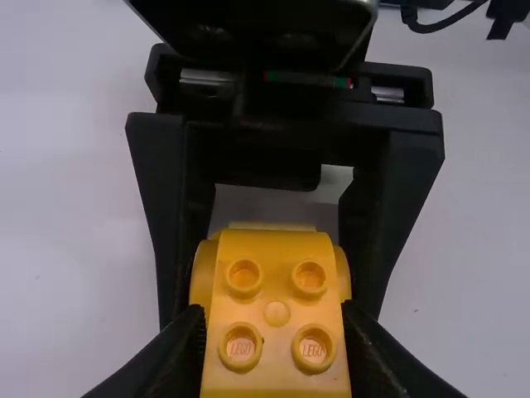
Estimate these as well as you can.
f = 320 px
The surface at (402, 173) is 6.2 cm above the table.
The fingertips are 4.0 cm off the table.
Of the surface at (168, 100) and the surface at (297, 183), the surface at (297, 183) is lower.
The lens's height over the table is 13.5 cm.
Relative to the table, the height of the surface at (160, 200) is 5.1 cm.
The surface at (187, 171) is 5.7 cm above the table.
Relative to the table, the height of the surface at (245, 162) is 3.1 cm.
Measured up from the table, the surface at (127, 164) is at 0.0 cm.
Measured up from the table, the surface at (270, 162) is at 2.9 cm.
